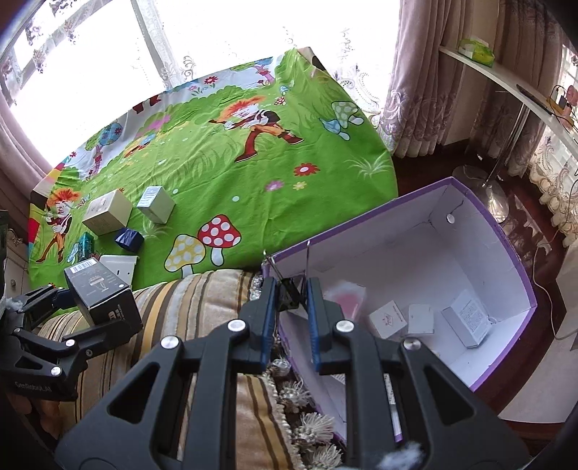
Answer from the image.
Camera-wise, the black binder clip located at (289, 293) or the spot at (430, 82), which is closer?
the black binder clip located at (289, 293)
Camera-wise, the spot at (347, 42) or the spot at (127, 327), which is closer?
the spot at (127, 327)
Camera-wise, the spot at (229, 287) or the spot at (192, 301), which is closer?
the spot at (192, 301)
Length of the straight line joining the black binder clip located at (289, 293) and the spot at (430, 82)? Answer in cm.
98.8 cm
